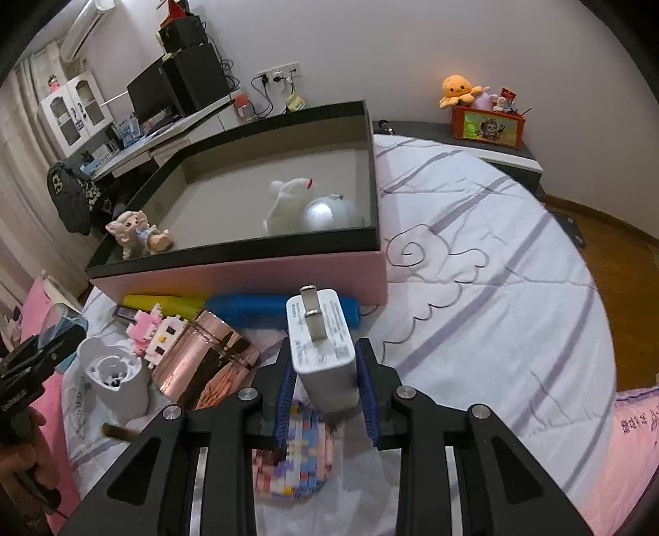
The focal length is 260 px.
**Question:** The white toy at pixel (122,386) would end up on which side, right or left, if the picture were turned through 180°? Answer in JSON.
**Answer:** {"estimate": "right"}

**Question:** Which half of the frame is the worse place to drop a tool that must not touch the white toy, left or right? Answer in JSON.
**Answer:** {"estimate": "left"}

